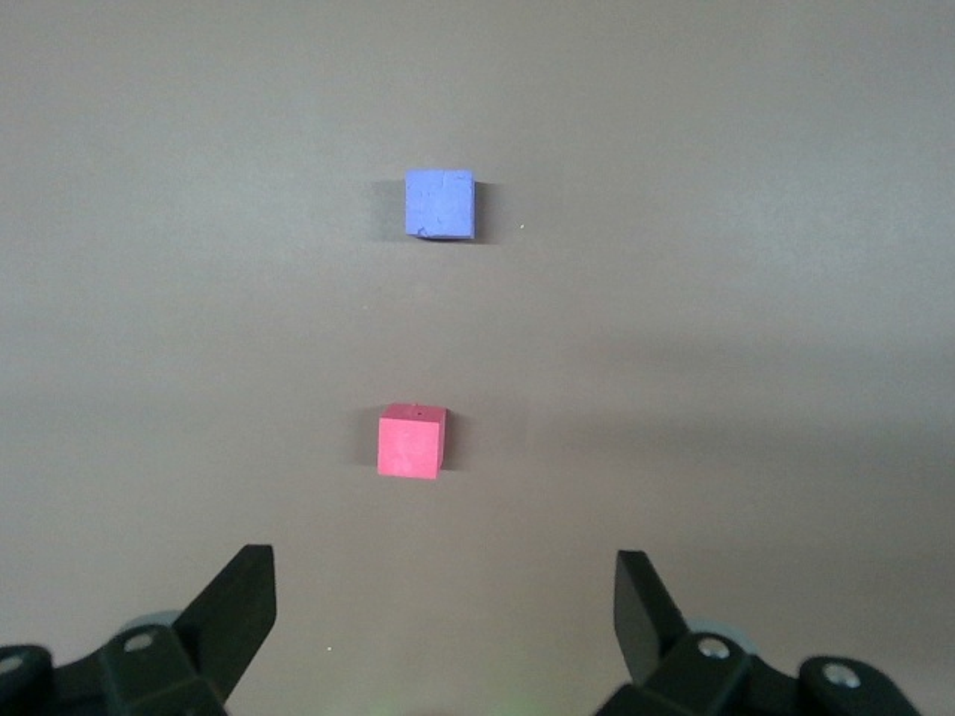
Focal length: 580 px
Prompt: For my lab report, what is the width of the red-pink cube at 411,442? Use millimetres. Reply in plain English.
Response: A grasp on the red-pink cube at 411,442 requires a jaw opening of about 67 millimeters.

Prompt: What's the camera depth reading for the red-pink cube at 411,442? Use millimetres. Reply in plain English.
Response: Along the camera's viewing axis, the red-pink cube at 411,442 is 574 millimeters out.

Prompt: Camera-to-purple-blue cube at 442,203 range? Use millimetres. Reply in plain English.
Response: The purple-blue cube at 442,203 is at a depth of 534 millimeters.

